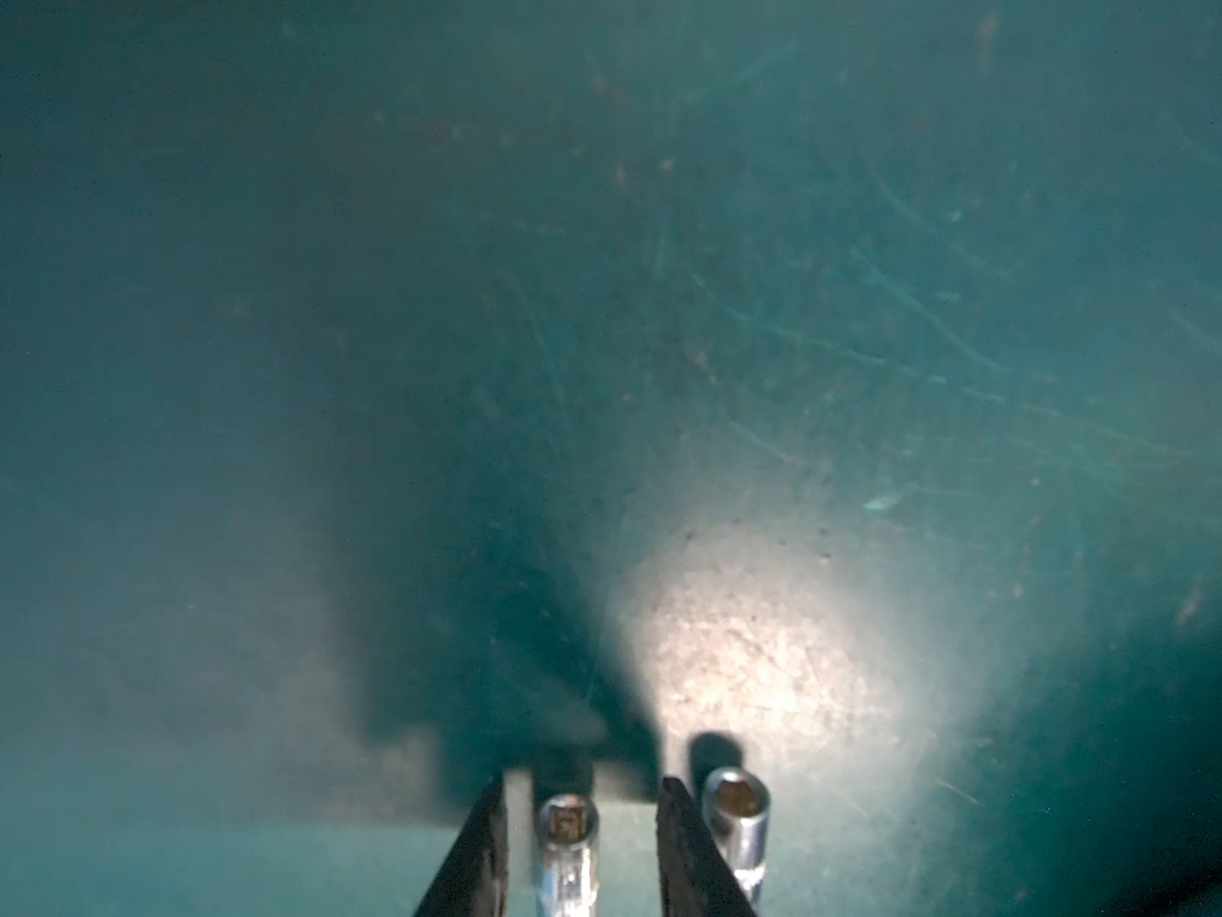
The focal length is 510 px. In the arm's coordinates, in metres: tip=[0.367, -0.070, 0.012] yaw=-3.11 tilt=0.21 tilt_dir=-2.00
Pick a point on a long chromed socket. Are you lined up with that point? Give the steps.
Long chromed socket: at (569, 813)
Going straight down, the gripper lands at: (586, 768)
Error right in the image ≈ -0.003 m
Error up in the image ≈ -0.005 m
Image right, in the arm's axes = (cos(yaw), sin(yaw)) = (cos(-3.11), sin(-3.11)) = (-1.000, -0.032)
Image up, in the arm's axes = (-sin(yaw), cos(yaw)) = (0.032, -1.000)
Move = error right · image right + error up · image up = -0.003 · (-1.000, -0.032) + (-0.005) · (0.032, -1.000) = (0.003, 0.005) m
New position = tip + move = (0.367, -0.070) + (0.003, 0.005) = (0.370, -0.065) m
Distance to move = √(0.003² + 0.005²) = 0.006 m
Lined up (within 0.02 m)? 0.006 < 0.02, so yes
